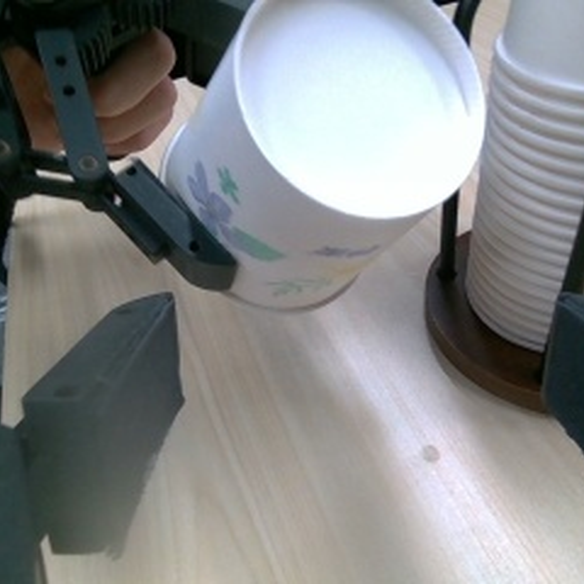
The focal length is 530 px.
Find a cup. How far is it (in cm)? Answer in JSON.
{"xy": [324, 147], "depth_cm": 10.3}
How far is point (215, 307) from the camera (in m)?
0.252
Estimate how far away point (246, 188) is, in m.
0.109
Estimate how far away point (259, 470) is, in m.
0.190
